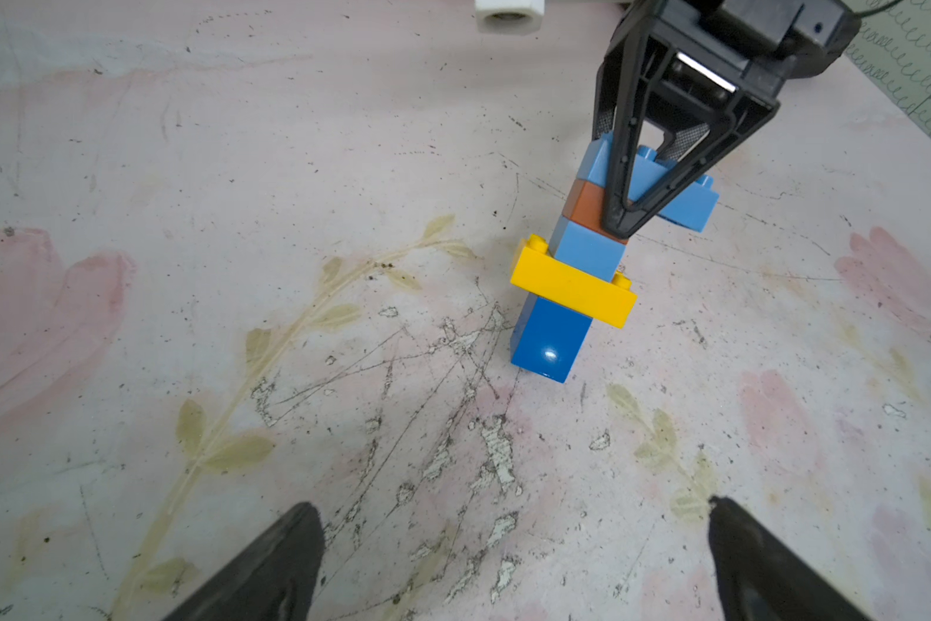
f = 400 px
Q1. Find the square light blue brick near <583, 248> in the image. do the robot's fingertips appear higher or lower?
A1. lower

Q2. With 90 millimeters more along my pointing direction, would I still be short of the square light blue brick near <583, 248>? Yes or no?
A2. yes

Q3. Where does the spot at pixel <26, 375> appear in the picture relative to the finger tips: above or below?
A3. above

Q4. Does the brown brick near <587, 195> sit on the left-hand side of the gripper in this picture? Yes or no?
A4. no

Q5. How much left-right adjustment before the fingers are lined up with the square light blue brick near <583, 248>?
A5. 3.5 centimeters right

